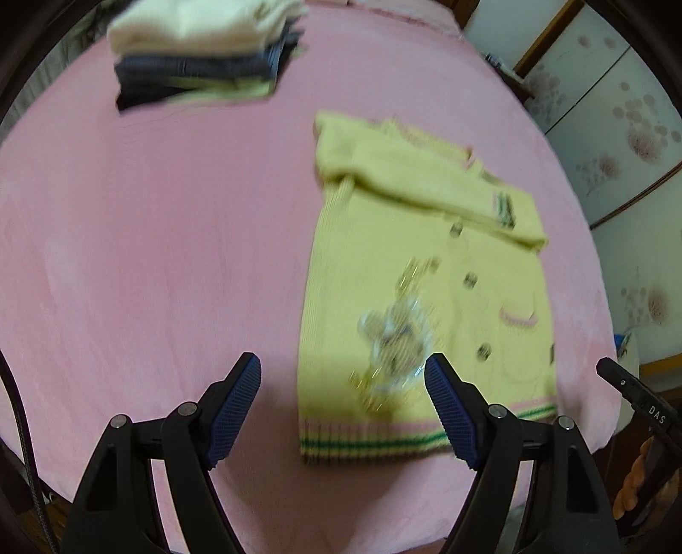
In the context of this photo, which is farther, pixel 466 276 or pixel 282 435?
pixel 466 276

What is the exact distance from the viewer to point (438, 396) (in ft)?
0.31

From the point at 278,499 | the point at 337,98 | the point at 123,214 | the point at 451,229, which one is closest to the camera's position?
the point at 278,499

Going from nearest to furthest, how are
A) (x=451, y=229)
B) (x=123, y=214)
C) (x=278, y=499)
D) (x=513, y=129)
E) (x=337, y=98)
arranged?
(x=278, y=499), (x=123, y=214), (x=451, y=229), (x=337, y=98), (x=513, y=129)

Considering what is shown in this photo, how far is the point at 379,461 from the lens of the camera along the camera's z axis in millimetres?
166

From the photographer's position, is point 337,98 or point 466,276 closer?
point 466,276

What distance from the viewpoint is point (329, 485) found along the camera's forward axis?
15.3 cm

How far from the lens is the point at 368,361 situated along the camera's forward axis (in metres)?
0.19

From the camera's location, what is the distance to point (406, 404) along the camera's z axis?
18.1 centimetres

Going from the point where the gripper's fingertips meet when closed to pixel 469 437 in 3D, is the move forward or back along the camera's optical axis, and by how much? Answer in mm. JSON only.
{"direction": "back", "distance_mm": 66}

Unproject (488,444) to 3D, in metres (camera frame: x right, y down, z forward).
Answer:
(0.044, 0.046, 0.058)

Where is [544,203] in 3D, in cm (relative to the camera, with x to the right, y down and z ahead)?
(39.9, -16.6, 37.4)

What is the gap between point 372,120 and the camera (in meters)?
0.31

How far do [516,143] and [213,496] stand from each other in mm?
706

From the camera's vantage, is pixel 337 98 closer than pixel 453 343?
No

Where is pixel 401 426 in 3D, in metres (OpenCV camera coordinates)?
(0.046, 0.103, 0.174)

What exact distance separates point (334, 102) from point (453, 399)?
0.39 metres

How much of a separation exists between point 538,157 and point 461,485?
707mm

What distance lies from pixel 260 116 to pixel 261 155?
0.08m

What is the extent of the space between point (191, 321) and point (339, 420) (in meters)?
0.13

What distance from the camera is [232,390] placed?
0.272ft

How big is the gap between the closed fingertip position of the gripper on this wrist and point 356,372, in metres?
0.06

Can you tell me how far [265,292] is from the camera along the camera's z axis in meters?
0.19

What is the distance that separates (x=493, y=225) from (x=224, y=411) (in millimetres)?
346

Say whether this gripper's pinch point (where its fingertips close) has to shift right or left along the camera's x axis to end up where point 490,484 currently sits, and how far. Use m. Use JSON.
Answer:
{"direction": "right", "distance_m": 0.036}

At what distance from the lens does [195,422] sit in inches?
2.55

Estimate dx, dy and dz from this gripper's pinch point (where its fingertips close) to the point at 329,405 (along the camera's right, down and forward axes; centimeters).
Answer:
(-0.7, 4.6, 4.0)
